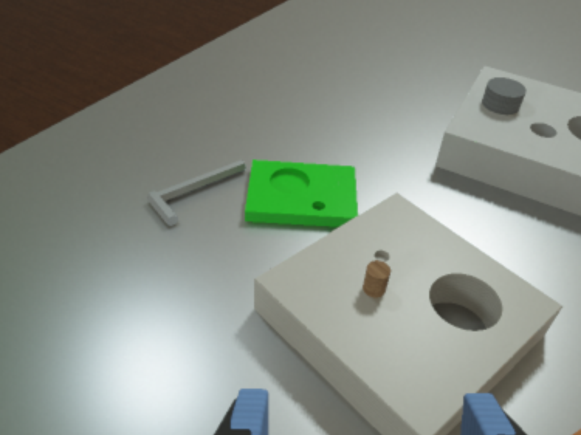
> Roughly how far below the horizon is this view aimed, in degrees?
43 degrees
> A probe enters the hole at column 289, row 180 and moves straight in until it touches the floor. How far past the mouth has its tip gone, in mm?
5 mm
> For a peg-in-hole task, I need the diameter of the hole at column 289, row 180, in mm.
32 mm
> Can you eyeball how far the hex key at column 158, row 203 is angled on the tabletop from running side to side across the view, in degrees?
36 degrees
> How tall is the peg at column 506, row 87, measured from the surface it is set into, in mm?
18 mm
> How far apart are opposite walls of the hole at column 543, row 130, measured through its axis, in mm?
22 mm
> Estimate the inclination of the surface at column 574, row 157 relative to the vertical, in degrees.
90 degrees
